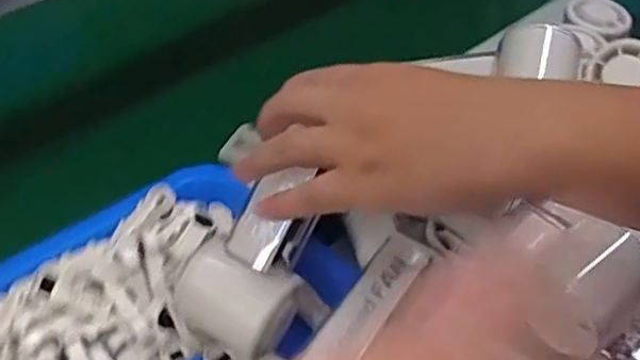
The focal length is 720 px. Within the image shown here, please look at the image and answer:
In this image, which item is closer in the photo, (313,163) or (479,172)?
(479,172)

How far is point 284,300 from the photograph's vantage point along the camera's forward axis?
0.415 meters

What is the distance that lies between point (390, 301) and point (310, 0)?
53.7cm

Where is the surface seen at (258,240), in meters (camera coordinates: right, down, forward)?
(-0.035, 0.034, 0.414)

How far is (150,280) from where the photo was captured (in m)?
0.464

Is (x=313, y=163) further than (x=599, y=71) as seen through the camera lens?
No

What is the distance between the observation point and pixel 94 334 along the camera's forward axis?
1.465ft

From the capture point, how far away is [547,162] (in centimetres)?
29.9

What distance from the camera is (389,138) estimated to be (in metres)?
0.323

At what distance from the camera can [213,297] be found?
0.417m

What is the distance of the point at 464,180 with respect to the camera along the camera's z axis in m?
0.316

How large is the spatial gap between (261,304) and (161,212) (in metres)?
0.129

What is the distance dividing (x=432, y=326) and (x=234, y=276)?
0.379 ft

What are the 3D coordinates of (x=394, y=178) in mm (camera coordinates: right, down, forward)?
(34, -1, 328)

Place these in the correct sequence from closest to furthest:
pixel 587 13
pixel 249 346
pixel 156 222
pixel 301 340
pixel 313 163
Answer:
pixel 313 163
pixel 249 346
pixel 301 340
pixel 156 222
pixel 587 13

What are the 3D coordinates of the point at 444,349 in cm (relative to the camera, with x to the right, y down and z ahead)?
(7.0, 9.5, 41.2)

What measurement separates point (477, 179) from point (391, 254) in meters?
0.128

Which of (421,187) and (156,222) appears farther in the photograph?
(156,222)

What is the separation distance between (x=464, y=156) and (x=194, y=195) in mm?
258

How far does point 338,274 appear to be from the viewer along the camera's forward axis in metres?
0.471

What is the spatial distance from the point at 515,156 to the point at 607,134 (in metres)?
0.037

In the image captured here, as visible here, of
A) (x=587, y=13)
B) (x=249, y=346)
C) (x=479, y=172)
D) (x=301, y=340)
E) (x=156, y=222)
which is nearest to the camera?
(x=479, y=172)

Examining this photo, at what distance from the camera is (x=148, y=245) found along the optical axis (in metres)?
0.468
